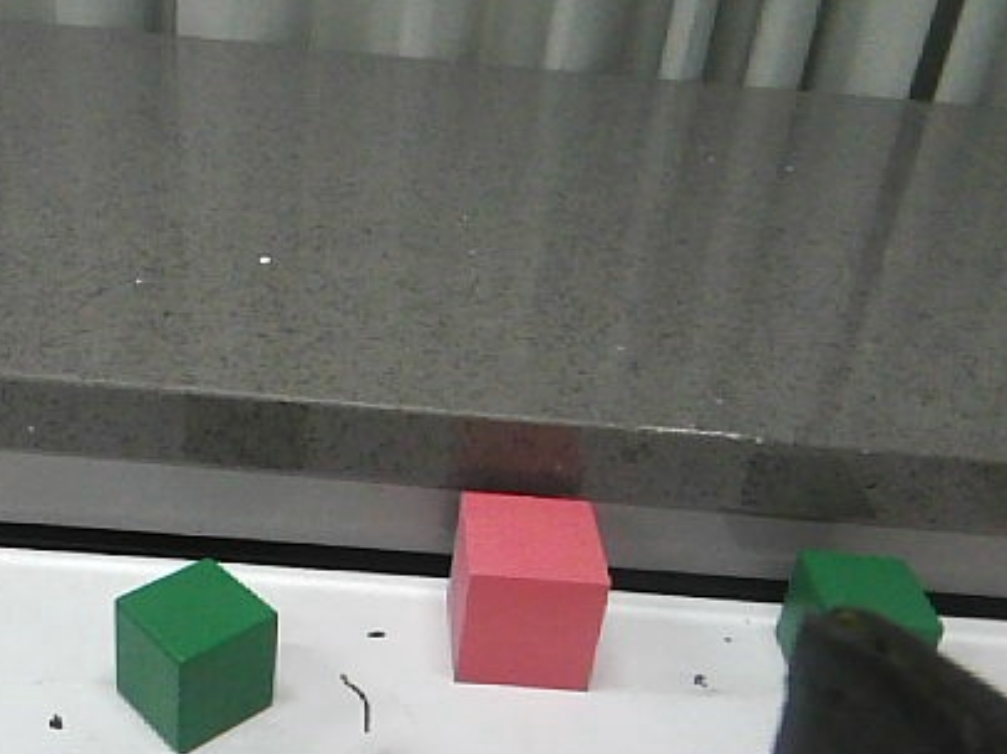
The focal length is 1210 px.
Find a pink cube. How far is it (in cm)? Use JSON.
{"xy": [527, 589], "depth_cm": 50.1}
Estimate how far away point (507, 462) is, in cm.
55.8
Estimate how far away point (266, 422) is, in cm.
55.1
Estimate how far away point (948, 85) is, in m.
1.113
